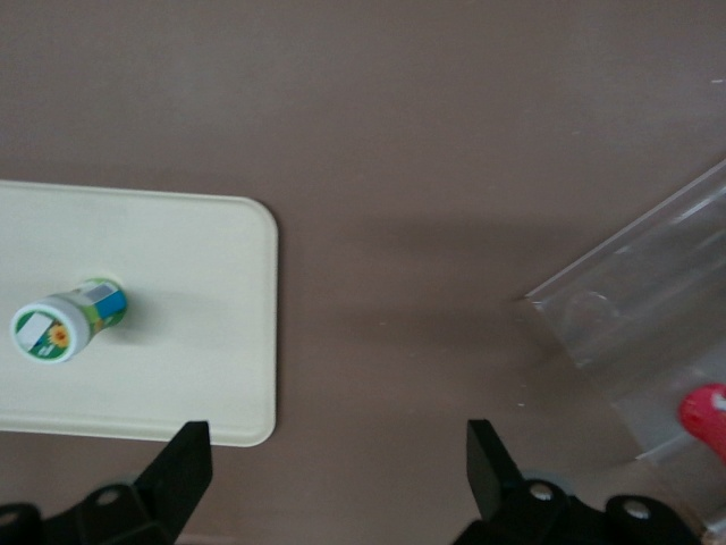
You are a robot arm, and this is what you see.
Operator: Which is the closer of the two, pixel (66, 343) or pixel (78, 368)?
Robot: Pixel (66, 343).
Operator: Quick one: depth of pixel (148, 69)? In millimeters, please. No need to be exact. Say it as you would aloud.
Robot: Three hundred eighty-two millimetres.
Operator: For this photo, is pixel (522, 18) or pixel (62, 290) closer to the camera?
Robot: Pixel (522, 18).
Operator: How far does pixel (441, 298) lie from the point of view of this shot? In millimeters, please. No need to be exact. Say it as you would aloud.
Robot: Four hundred thirty-four millimetres.
